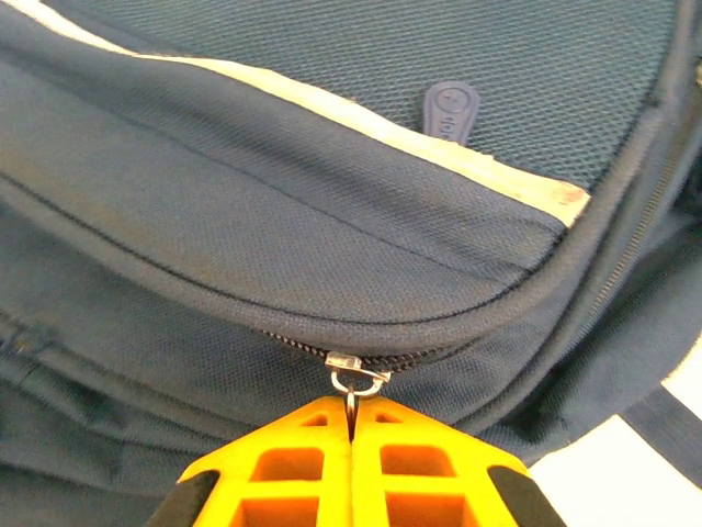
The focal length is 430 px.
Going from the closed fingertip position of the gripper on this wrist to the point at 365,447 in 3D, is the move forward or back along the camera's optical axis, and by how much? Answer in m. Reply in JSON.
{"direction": "back", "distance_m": 0.024}

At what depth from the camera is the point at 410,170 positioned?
0.287 feet

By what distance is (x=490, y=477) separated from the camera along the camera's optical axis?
6.1cm

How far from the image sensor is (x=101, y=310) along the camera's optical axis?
0.387 ft

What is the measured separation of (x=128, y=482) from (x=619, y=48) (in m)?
0.168

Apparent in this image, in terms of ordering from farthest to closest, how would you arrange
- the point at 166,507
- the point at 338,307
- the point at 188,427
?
1. the point at 188,427
2. the point at 338,307
3. the point at 166,507

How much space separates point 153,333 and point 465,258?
0.273 ft

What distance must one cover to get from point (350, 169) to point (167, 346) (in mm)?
68

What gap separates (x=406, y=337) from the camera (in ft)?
0.262

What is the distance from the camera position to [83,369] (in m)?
0.118

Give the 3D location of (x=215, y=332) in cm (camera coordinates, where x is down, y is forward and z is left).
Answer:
(1.8, 11.2, 3.4)

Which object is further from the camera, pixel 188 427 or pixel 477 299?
pixel 188 427

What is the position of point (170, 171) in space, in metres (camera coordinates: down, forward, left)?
(-0.021, 0.097, 0.040)

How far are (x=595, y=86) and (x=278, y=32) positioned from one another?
0.241ft

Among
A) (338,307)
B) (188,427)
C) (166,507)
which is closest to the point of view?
(166,507)

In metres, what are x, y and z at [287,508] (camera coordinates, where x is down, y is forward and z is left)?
(0.034, 0.060, 0.008)

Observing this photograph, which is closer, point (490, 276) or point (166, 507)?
point (166, 507)

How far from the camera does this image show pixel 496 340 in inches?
3.80

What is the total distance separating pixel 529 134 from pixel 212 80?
70 mm

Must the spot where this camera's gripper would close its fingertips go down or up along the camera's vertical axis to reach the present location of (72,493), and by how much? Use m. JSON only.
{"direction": "down", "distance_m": 0.035}

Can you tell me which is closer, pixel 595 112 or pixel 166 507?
pixel 166 507

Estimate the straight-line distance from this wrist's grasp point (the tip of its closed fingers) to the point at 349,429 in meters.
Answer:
0.017

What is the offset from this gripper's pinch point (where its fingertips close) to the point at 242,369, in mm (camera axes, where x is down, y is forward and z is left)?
(-7, 17, 29)

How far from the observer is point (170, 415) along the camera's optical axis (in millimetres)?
115

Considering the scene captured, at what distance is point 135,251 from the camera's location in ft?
0.288

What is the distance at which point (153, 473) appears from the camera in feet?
0.399
